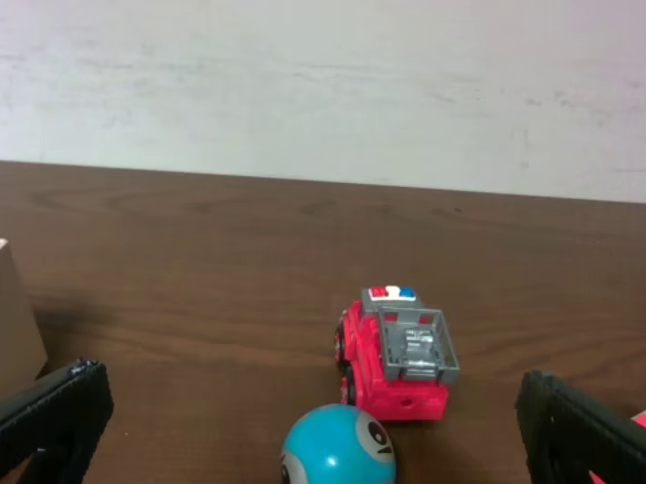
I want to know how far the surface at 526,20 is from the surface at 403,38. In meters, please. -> ~0.144 m
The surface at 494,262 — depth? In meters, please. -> ~0.467 m
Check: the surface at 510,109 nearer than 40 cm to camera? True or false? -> False
